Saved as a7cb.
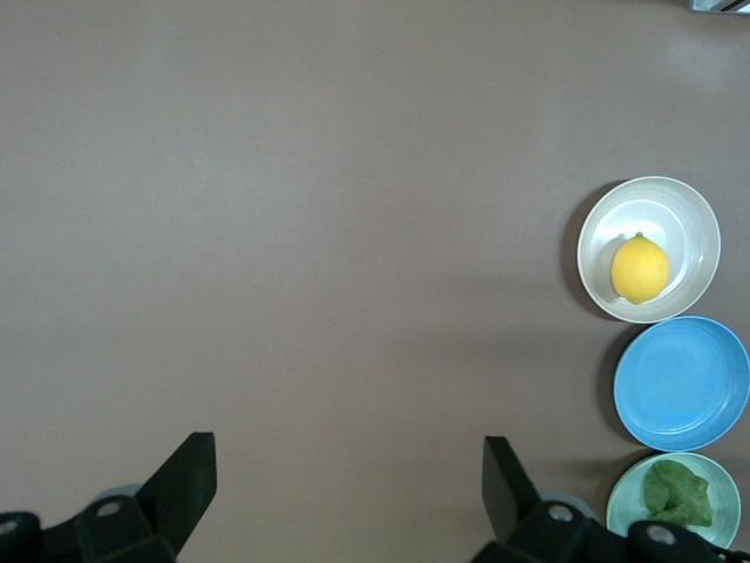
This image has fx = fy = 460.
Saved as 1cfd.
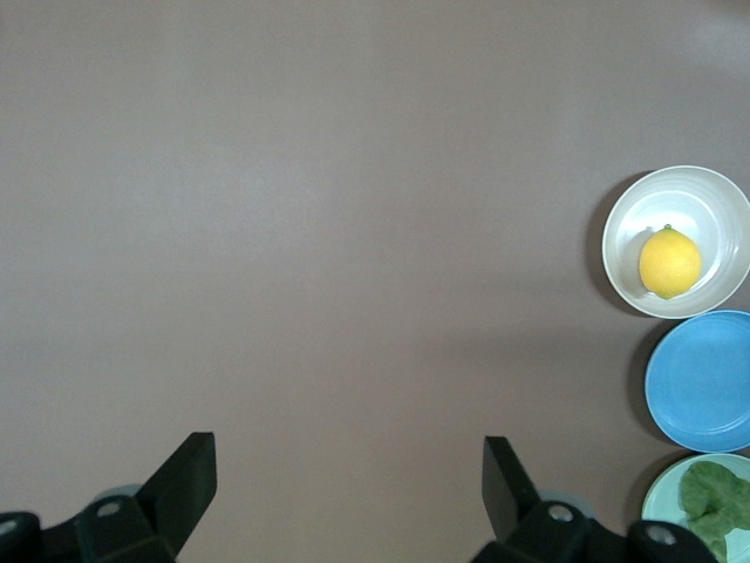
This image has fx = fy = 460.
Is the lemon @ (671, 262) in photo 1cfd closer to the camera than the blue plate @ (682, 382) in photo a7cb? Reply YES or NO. YES.
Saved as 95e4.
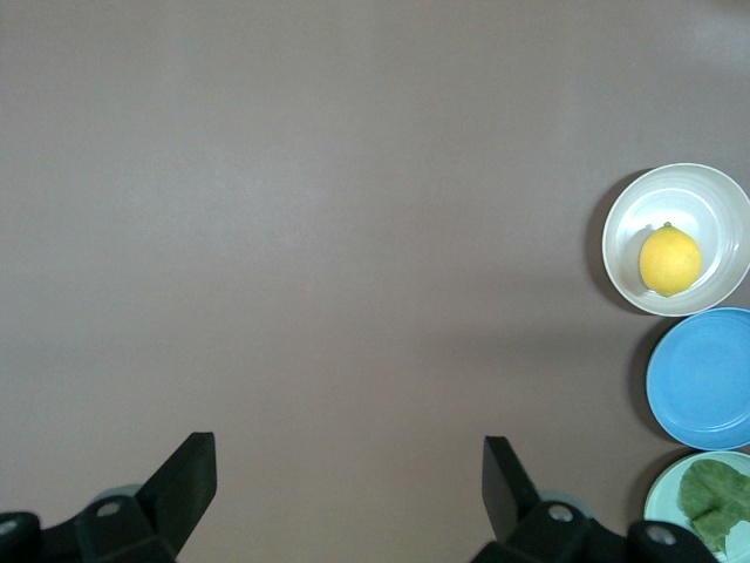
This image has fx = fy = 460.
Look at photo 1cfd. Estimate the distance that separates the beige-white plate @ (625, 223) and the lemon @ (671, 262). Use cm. 7.7
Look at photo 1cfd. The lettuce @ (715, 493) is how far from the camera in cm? 62.3
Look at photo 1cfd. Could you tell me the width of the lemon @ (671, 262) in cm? 7.6
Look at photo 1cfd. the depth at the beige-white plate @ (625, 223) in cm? 59.5
